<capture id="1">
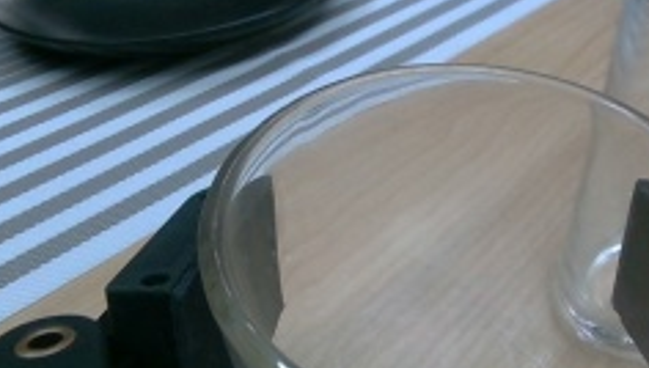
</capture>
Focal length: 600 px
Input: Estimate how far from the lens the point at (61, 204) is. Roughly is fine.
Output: ~0.25 meters
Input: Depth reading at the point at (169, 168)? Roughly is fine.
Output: ~0.26 meters
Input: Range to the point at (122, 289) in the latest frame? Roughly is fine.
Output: ~0.07 meters
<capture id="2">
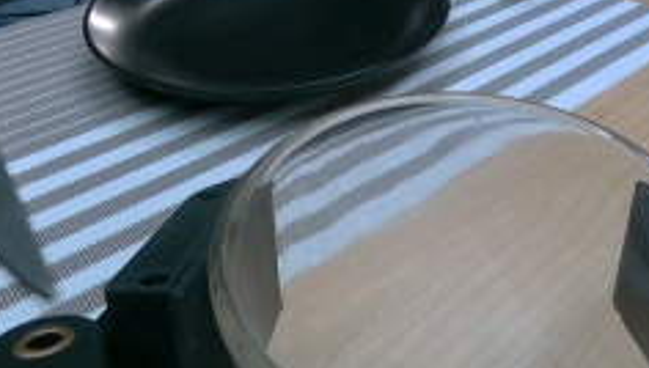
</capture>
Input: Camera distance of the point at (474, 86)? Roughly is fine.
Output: ~0.33 meters
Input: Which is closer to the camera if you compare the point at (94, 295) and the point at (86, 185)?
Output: the point at (94, 295)
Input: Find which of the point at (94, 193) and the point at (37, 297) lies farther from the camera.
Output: the point at (94, 193)
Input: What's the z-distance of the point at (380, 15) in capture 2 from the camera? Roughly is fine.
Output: ~0.38 meters
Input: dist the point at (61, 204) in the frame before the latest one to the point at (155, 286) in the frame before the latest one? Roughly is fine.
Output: ~0.20 meters
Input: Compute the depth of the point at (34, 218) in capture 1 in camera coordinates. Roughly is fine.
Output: ~0.25 meters
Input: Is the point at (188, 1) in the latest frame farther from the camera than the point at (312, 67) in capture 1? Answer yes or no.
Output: yes
